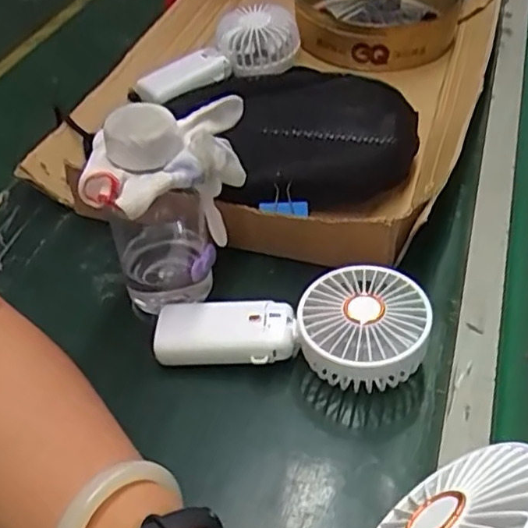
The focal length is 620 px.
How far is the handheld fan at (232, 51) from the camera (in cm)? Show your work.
Edge pixels: (134, 87), (301, 42)
Actual span: about 18.0 cm
Apparent span = sqrt((301 - 134)^2 + (87 - 42)^2) = 173 px
Distance = focal length * actual span / apparent span = 620 * 18.0 / 173 = 64.5 cm
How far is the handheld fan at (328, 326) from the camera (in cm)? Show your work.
Edge pixels: (163, 307), (428, 344)
Actual span: about 18.7 cm
Apparent span = sqrt((428 - 163)^2 + (344 - 307)^2) = 268 px
Distance = focal length * actual span / apparent span = 620 * 18.7 / 268 = 43.3 cm
